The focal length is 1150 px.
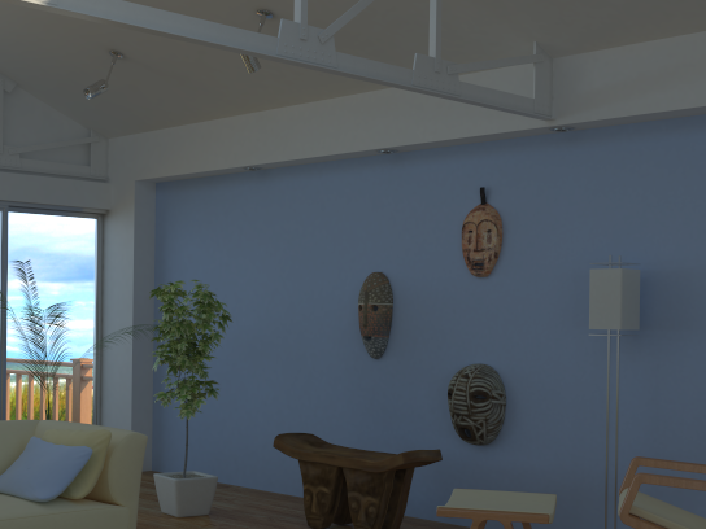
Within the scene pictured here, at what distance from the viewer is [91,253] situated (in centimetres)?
877

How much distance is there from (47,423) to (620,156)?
3220 millimetres

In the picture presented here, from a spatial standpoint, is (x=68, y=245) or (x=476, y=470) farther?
(x=68, y=245)

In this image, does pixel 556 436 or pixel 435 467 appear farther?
pixel 435 467

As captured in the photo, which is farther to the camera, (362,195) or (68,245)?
(68,245)

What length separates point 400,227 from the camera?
23.2ft

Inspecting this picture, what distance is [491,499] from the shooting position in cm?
506

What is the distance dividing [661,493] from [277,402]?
2.78 meters

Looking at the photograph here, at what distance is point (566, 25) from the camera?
5.85 meters

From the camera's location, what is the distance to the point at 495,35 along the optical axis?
6088 mm

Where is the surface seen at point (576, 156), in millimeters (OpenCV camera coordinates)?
(1174, -568, 6272)

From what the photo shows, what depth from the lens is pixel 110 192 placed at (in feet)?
28.8

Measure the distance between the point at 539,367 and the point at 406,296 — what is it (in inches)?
39.9

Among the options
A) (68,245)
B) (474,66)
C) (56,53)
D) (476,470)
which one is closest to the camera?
(474,66)

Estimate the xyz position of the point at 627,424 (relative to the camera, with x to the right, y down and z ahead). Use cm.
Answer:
(139, 82, 599)

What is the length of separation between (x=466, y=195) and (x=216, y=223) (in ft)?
7.23

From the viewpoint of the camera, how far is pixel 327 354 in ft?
24.4

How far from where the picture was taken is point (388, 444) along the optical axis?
23.1 feet

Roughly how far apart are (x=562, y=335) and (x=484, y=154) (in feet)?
3.74

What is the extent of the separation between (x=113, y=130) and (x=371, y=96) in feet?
8.26

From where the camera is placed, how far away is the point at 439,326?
683 cm

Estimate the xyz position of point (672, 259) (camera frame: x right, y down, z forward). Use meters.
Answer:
(1.57, -0.02, 5.88)

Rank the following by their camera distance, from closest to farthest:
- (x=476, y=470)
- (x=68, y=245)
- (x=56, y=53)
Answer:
(x=476, y=470), (x=56, y=53), (x=68, y=245)
